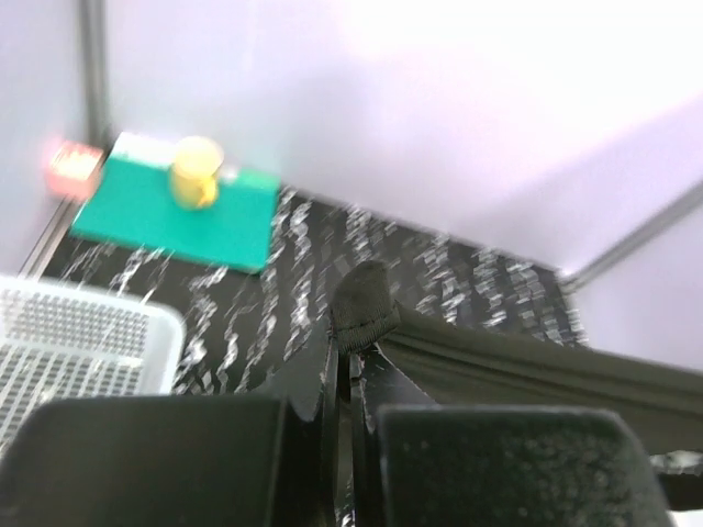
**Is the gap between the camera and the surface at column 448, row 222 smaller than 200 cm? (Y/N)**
Y

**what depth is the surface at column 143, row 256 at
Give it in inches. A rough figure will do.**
About 28 in

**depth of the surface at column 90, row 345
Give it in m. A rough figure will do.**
About 0.57 m

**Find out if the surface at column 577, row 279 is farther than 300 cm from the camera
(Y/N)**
N

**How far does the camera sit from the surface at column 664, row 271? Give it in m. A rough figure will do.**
About 0.97 m

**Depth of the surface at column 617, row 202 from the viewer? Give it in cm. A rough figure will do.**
About 97 cm

